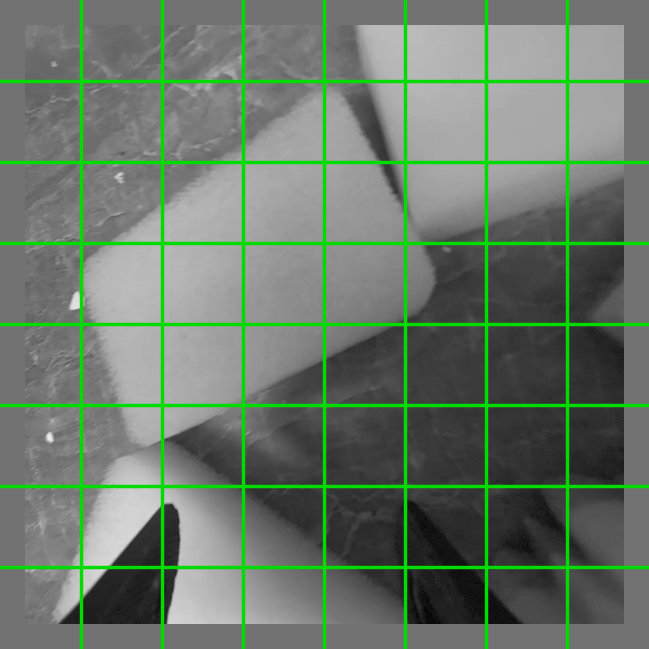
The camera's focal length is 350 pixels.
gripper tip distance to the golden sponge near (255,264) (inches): 3
